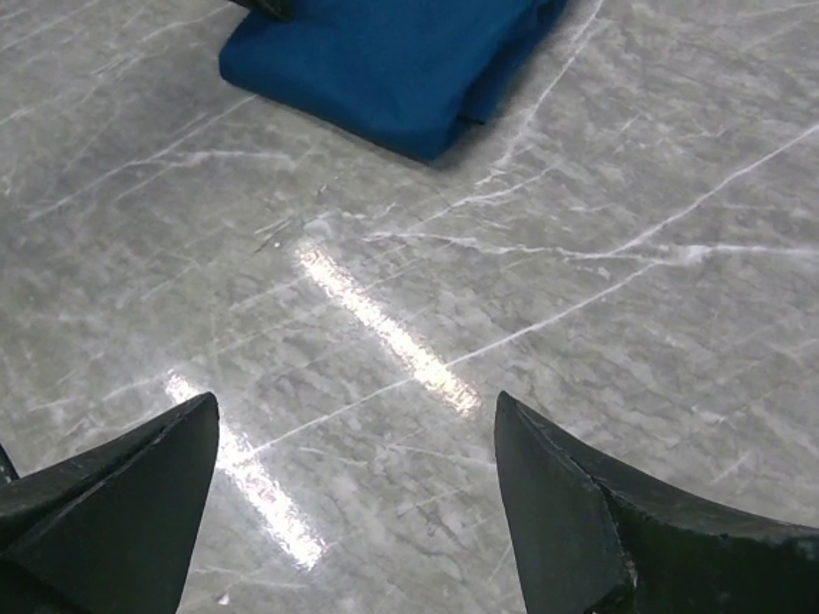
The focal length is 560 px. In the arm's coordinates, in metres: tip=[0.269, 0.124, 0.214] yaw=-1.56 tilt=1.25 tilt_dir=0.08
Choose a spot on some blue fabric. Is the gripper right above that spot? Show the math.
Blue fabric: pixel (401, 72)
Spot straight below the gripper: (445, 491)
Gap right in the picture ≈ -0.018 m
Gap up in the picture ≈ 0.311 m
Picture right, in the arm's axes = (cos(yaw), sin(yaw)) = (cos(-1.56), sin(-1.56)) = (0.011, -1.000)
Picture up, in the arm's axes = (-sin(yaw), cos(yaw)) = (1.000, 0.011)
Move = gap right * picture right + gap up * picture up = -0.018 * (0.011, -1.000) + 0.311 * (1.000, 0.011) = (0.311, 0.021) m
Goal = tip + move = (0.269, 0.124) + (0.311, 0.021) = (0.580, 0.145) m
Length of the move = sqrt(0.311^2 + 0.021^2) = 0.312 m
Lined up (within 0.02 m)? 0.312 >= 0.02, so no
